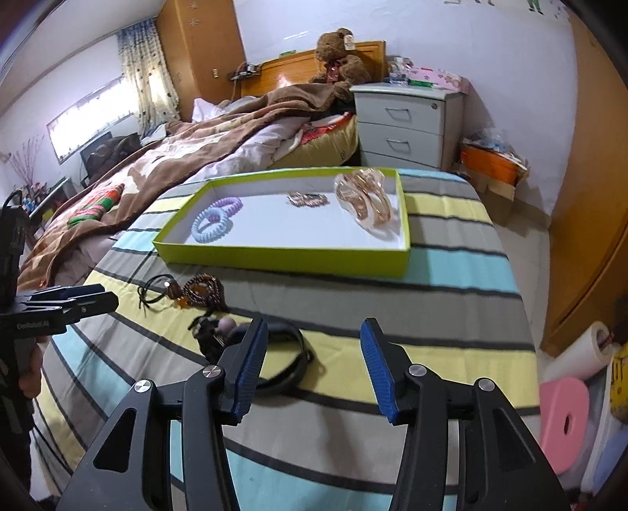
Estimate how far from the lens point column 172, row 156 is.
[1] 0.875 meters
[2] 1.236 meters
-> [1]
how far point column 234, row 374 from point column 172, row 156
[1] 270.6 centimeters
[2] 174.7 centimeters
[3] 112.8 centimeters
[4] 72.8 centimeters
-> [3]
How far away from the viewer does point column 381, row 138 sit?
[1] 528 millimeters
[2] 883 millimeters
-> [2]
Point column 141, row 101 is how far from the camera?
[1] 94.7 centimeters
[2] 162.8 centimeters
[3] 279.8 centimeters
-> [2]
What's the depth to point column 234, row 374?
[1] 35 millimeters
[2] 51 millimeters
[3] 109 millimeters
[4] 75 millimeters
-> [4]
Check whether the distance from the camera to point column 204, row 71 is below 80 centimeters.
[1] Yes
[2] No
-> [2]
